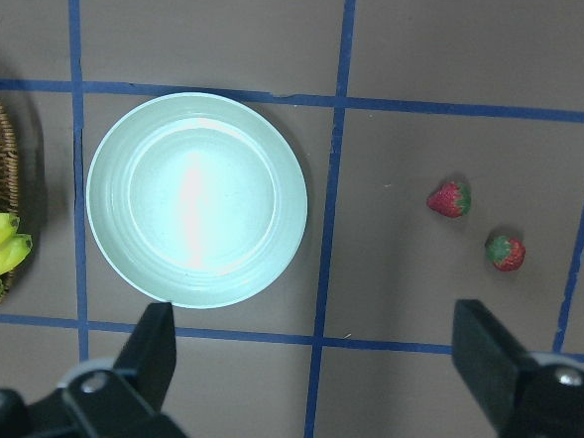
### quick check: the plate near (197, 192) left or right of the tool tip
Left.

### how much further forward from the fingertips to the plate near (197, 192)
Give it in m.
0.274m.

